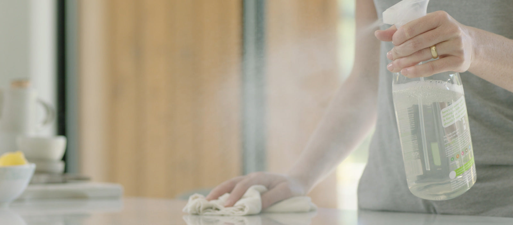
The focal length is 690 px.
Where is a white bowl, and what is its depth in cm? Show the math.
Location: (42, 147)
Edges: (16, 145), (65, 149)
Size in the image = √((65 − 16)² + (149 − 145)²) = 49 px
Actual size ≈ 11.2 cm
Distance from the camera = focal length × actual size ÷ size in the image = 690 × 11.2 ÷ 49 = 157.7 cm
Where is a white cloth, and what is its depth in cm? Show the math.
Location: (246, 204)
Edges: (183, 207), (313, 203)
Size in the image = √((313 − 183)² + (207 − 203)²) = 130 px
Actual size ≈ 20.2 cm
Distance from the camera = focal length × actual size ÷ size in the image = 690 × 20.2 ÷ 130 = 107.2 cm
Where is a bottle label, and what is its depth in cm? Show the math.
Location: (458, 143)
Edges: (454, 102), (461, 185)
Size in the image = √((461 − 454)² + (185 − 102)²) = 83 px
Actual size ≈ 11.4 cm
Distance from the camera = focal length × actual size ÷ size in the image = 690 × 11.4 ÷ 83 = 94.8 cm
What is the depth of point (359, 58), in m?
1.294
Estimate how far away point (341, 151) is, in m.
1.233
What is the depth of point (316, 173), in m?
1.191
